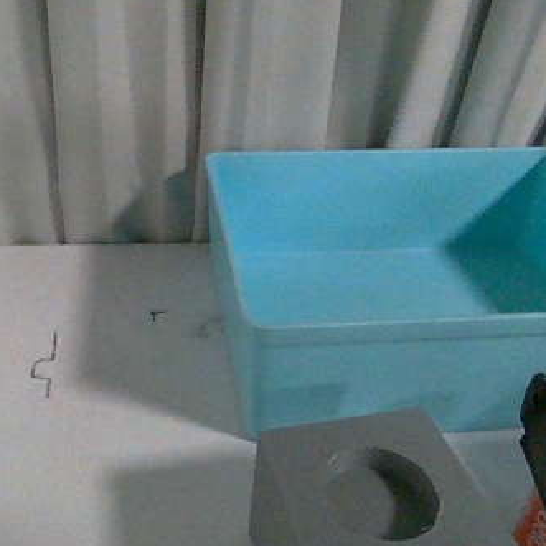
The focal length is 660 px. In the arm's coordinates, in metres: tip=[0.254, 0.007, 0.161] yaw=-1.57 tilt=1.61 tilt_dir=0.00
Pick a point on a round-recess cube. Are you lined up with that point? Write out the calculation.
Round-recess cube: pixel (380, 520)
Where the gripper would land if lowered vertically: below the picture
Gap right in the picture: about 0.088 m
Gap up in the picture: about 0.123 m
Picture right, in the arm's axes = (cos(yaw), sin(yaw)) = (cos(-1.57), sin(-1.57)) = (0.001, -1.000)
Picture up, in the arm's axes = (-sin(yaw), cos(yaw)) = (1.000, 0.001)
Move = gap right * picture right + gap up * picture up = 0.088 * (0.001, -1.000) + 0.123 * (1.000, 0.001) = (0.123, -0.088) m
Target = tip + move = (0.254, 0.007) + (0.123, -0.088) = (0.377, -0.081) m
Distance to move = sqrt(0.123^2 + (-0.088)^2) = 0.151 m
Lined up (within 0.02 m)? 0.151 >= 0.02, so no
